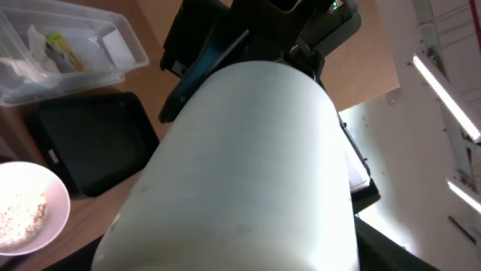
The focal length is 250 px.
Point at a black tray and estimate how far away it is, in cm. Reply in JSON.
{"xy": [92, 132], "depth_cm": 51.9}
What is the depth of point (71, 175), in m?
0.401
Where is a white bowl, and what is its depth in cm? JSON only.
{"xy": [25, 174], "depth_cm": 34.5}
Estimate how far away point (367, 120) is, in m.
3.562
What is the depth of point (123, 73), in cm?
62.8
